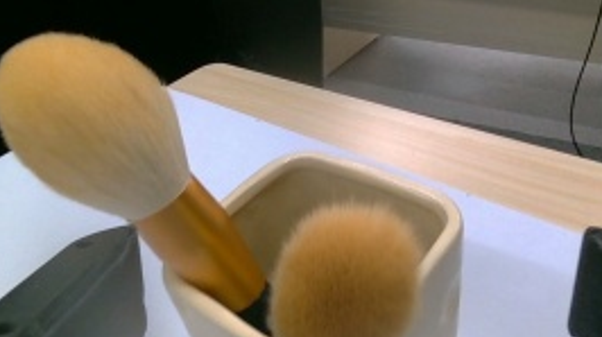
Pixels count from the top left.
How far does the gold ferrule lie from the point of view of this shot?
0.144 m.
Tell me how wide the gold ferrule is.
0.022 m.
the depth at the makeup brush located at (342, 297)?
0.091 m.
